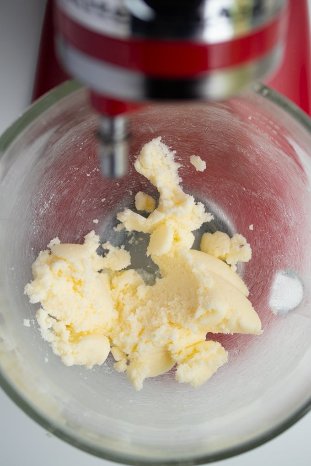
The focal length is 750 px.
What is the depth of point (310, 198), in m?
0.515
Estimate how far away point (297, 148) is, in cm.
49.5
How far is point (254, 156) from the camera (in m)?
0.523
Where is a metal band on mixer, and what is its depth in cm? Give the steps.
Location: (160, 86)
Edges: (67, 69), (270, 69)
Apparent size = 270 - 67 = 203 px
Real size: about 9.5 cm
Depth = focal length * real size / apparent size = 750 * 9.5 / 203 = 35.1 cm
